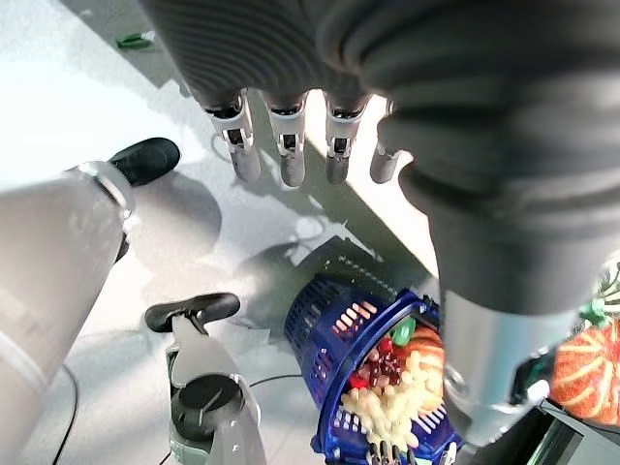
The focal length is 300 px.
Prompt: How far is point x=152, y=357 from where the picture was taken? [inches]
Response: 28.1 inches

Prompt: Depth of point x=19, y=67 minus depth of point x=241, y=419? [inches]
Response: 5.2 inches

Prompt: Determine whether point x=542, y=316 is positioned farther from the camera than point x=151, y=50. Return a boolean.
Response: false

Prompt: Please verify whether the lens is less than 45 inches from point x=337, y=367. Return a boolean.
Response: true

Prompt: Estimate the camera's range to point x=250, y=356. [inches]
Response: 32.6 inches

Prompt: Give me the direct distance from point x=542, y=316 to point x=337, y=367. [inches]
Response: 19.0 inches

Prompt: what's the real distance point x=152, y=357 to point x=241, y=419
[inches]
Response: 18.2 inches

